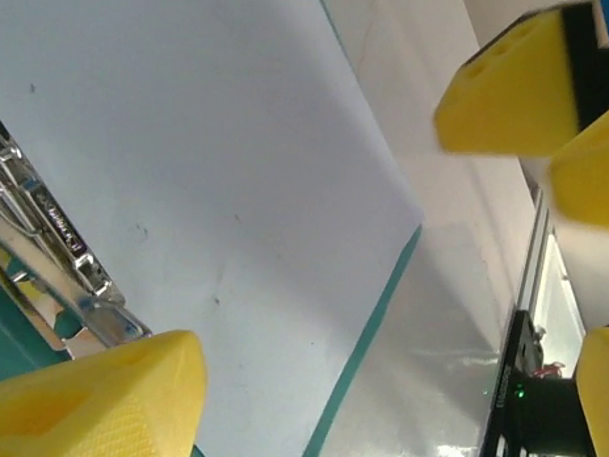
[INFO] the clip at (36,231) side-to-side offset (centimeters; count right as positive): -10
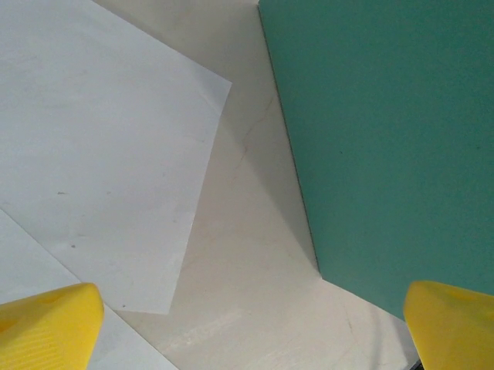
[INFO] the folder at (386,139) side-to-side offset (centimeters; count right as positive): 9
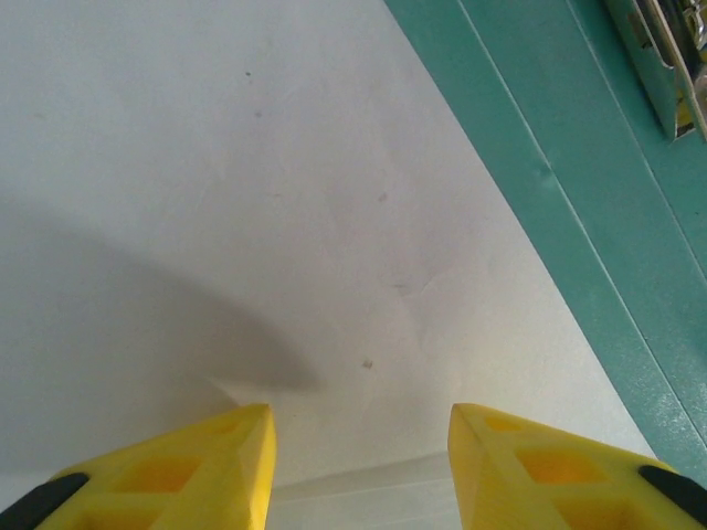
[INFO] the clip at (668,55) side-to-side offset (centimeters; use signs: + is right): 7
